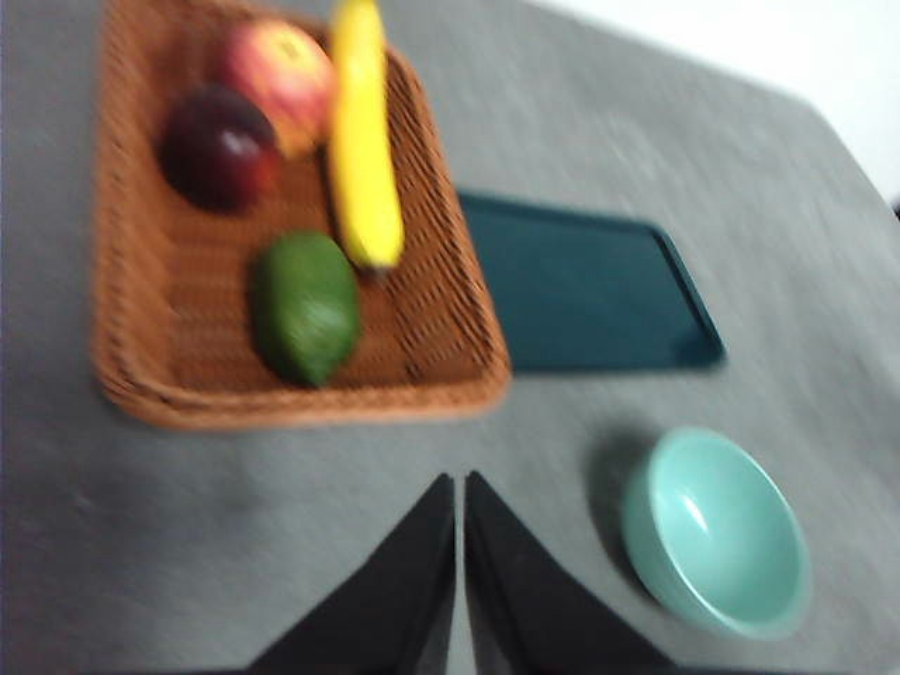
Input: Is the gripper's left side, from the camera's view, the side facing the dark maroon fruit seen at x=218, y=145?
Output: Yes
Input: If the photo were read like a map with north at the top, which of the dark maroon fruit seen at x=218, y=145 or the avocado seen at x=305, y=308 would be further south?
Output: The avocado
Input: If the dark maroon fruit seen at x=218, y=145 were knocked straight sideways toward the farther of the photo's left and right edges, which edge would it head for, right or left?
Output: Right
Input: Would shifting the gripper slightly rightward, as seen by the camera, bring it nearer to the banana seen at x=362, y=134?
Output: No
